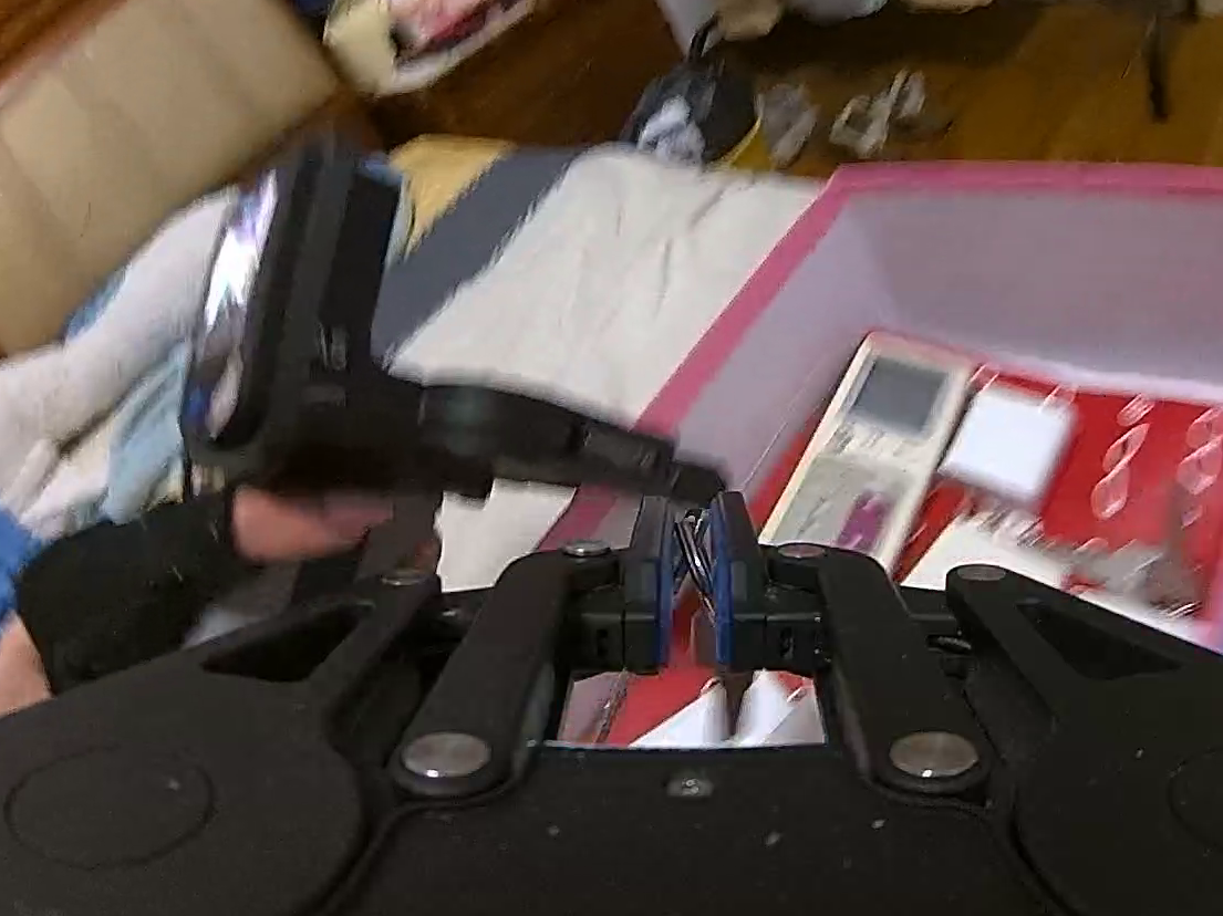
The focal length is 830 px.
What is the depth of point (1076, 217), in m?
0.309
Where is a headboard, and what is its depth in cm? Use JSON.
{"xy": [35, 64], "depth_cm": 85.1}
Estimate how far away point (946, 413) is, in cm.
33.3
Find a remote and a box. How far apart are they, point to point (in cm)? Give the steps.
Remote: at (882, 440), depth ~ 33.1 cm
Box: at (1065, 191), depth ~ 30.5 cm
Gap across the image ~ 12.4 cm
Depth gap = 33.1 - 30.5 = 2.6 cm
Straight-line distance = sqrt(gap across the image**2 + depth gap**2) = sqrt(12.4**2 + 2.6**2) = 12.7 cm
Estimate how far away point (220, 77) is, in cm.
100.4
